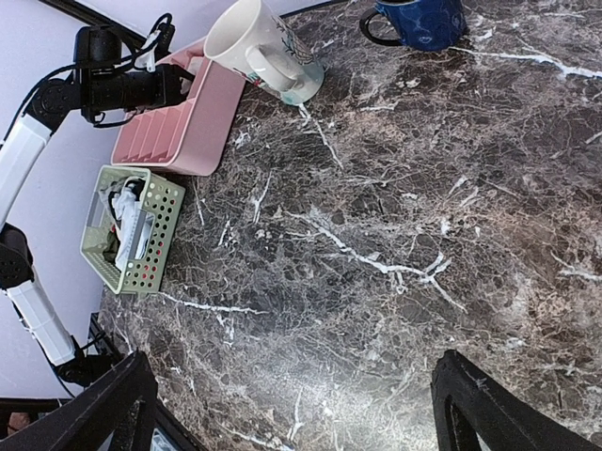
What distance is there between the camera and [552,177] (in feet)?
0.700

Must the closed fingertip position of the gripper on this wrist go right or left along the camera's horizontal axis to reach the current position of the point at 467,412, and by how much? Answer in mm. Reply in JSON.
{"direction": "right", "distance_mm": 47}

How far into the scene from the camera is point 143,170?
50.0cm

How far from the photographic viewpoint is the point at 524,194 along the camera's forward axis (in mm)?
228

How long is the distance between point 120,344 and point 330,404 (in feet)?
1.670

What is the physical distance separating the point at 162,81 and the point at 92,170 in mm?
414

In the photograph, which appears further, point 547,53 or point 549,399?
point 547,53

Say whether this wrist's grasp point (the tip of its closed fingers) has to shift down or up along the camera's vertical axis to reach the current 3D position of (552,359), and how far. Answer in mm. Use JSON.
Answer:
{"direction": "down", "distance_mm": 56}

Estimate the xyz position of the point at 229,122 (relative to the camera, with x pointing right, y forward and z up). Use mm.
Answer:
(-98, 487, 163)

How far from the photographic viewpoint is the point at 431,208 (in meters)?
0.280

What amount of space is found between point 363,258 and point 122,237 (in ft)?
1.447

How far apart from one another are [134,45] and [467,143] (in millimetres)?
817

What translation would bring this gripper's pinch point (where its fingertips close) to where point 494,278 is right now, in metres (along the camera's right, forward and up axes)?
(0.170, 0.138, 0.007)

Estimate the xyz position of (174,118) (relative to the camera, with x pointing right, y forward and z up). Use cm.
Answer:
(-20.8, 52.4, 18.9)

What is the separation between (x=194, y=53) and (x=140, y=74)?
0.135m

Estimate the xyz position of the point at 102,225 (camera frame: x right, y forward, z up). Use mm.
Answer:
(-433, 653, -1)

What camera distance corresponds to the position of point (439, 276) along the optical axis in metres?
0.263

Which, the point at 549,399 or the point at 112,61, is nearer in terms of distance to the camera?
the point at 549,399

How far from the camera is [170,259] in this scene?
52.3 cm

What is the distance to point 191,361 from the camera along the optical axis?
1.436ft

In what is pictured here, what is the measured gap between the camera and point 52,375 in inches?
25.52

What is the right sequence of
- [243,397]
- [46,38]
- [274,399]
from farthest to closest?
[46,38] → [243,397] → [274,399]

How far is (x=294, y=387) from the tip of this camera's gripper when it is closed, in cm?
26.4

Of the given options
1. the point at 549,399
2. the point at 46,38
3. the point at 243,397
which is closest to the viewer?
the point at 549,399

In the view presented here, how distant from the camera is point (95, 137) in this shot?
684mm

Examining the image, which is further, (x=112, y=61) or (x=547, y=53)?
(x=112, y=61)

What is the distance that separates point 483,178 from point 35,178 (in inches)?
33.13
